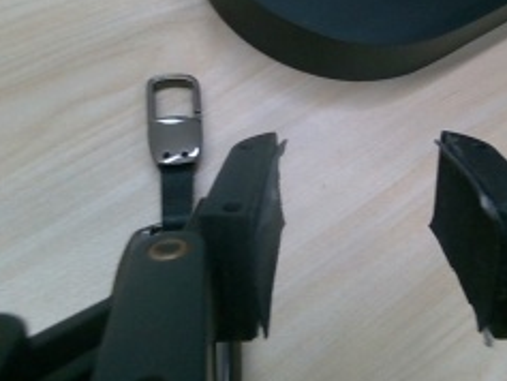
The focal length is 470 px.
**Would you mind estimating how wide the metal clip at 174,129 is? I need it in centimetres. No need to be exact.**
2 centimetres

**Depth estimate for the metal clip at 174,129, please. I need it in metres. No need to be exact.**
0.18 metres

